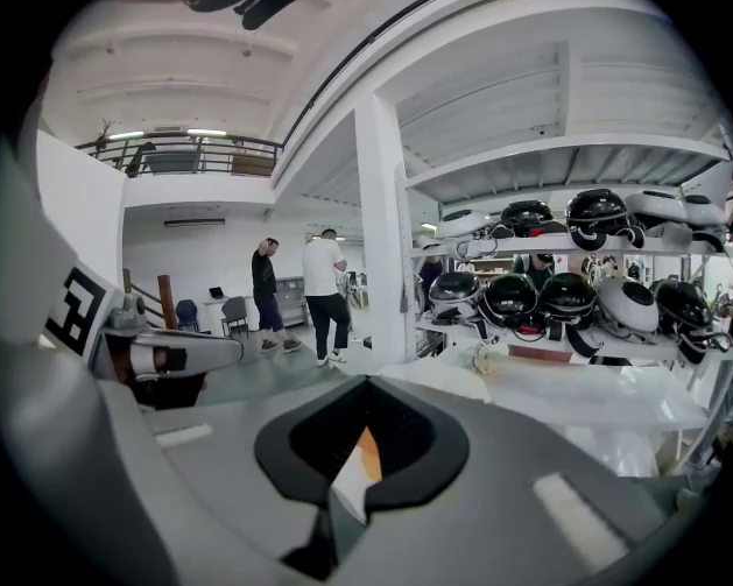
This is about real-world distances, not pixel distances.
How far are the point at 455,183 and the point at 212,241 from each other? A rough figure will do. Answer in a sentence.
The distance separating the point at 455,183 and the point at 212,241 is roughly 165in.
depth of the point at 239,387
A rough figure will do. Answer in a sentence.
The photo places the point at 239,387 at a depth of 59in.
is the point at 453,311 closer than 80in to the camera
Yes
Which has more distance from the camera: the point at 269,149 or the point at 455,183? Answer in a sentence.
For the point at 455,183 versus the point at 269,149, the deeper object is the point at 269,149.
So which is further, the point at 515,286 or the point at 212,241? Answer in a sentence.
Between the point at 515,286 and the point at 212,241, the more distant from the lens is the point at 212,241.
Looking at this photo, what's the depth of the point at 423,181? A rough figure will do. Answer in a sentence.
In camera coordinates, the point at 423,181 has a depth of 33in.
